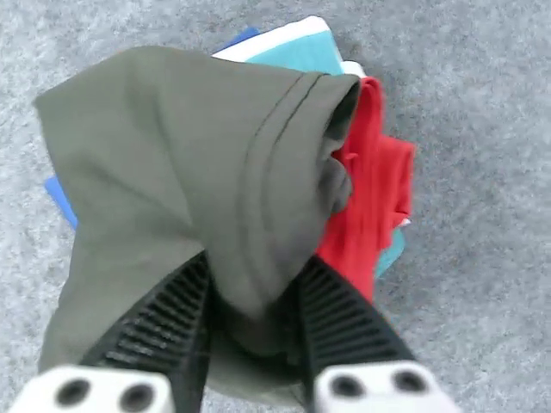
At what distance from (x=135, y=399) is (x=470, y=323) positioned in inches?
9.82

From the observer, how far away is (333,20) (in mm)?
262

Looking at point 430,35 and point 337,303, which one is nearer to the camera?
point 337,303

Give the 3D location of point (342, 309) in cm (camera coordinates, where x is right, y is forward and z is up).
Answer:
(1.8, 9.8, -2.7)

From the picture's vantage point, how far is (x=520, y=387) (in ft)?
0.859

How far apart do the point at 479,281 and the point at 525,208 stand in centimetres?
5.6

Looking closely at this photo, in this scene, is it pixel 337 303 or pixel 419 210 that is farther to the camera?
pixel 419 210

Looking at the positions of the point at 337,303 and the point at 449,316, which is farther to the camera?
the point at 449,316

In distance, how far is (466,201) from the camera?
0.258 m

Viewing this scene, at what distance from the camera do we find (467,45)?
257 millimetres

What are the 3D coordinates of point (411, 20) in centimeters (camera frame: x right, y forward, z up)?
(9.3, 25.8, 11.8)

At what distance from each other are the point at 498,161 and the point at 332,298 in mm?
209

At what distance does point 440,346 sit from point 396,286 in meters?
0.050

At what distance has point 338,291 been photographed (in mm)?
104

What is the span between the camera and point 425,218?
0.260 metres

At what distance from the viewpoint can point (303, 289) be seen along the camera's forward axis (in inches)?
4.16

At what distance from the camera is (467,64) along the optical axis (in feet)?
0.842
